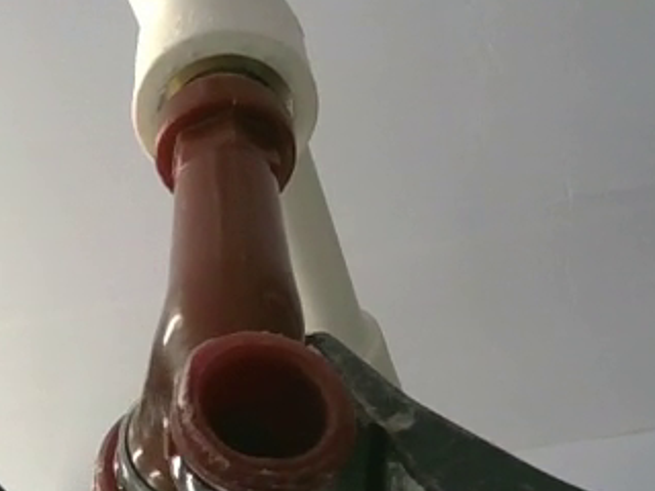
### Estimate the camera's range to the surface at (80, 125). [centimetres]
70.5 cm

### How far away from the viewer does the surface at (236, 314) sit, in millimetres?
115 mm

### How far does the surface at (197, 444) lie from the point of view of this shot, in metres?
0.089 m

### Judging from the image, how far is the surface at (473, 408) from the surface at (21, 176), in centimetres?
56.5 cm

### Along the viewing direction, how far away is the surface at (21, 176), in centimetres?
74.2 cm

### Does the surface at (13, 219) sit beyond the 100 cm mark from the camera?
No

